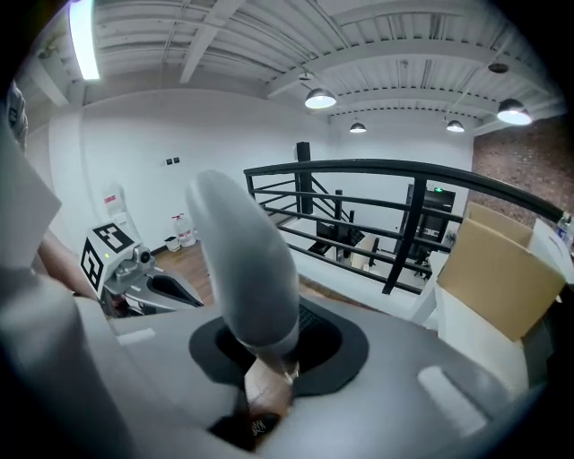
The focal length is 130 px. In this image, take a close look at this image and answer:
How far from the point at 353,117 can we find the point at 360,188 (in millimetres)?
2757

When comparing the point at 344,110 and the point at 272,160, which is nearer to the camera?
the point at 272,160

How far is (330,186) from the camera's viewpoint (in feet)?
16.753

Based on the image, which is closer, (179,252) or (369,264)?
(179,252)

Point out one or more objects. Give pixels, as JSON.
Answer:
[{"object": "grey handle", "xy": [246, 260]}]

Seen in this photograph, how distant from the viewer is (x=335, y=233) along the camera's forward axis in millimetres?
3663

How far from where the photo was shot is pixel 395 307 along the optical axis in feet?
2.352

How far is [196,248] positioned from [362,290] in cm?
227.4

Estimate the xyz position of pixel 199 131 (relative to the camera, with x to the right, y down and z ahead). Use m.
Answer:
(-1.473, -1.665, 1.846)

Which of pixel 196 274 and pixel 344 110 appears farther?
pixel 344 110

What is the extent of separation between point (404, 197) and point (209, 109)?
242.95 inches

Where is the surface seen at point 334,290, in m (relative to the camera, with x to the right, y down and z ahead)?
(0.414, 0.526, 1.031)

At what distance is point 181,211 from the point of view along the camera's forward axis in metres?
2.028

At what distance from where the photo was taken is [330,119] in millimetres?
4464

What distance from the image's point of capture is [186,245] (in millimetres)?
2016

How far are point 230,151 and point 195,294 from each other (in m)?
2.852

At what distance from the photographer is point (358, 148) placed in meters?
4.321

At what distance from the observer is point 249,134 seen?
8.293ft
